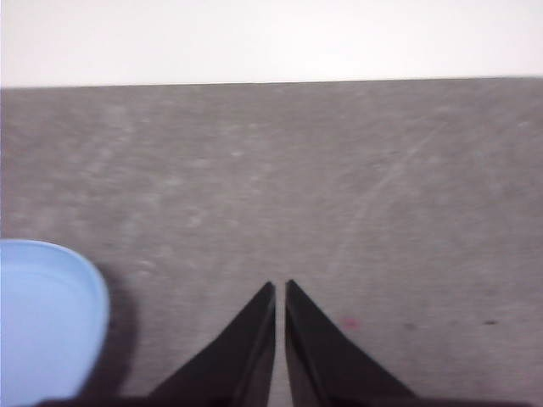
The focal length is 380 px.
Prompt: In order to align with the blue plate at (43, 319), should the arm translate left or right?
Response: That's left.

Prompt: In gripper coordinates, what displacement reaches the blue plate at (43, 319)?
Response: Move 6.2in to the left, 3.7in down and 4.3in forward.

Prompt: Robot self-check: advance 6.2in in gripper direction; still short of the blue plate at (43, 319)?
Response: No.

